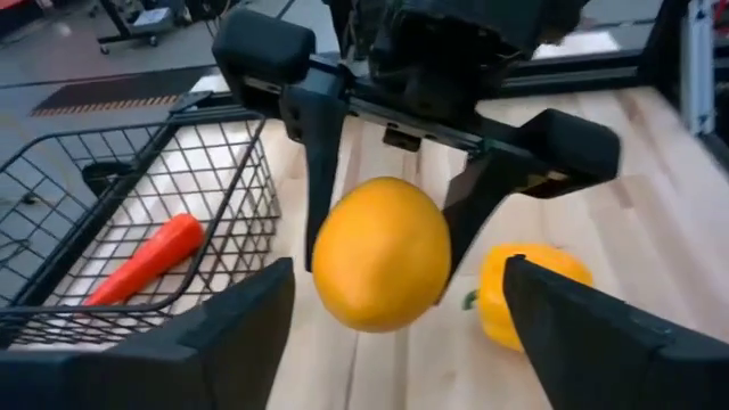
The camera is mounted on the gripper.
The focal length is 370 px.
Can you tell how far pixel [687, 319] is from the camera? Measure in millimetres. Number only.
285
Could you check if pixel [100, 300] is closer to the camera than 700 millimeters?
Yes.
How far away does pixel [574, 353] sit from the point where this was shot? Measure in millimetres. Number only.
76
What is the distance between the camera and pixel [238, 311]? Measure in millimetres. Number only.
71
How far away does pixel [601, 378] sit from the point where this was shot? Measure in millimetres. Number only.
69
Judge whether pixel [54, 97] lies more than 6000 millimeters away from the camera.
No.
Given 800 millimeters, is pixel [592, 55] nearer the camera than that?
Yes.
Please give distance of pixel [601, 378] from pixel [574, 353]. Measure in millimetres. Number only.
8
